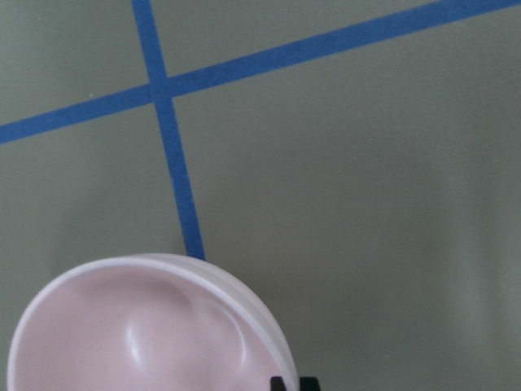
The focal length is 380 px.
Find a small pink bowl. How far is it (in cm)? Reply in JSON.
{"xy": [152, 322], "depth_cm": 19.4}
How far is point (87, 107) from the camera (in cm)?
20.1
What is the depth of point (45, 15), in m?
0.202
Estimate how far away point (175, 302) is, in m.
0.190
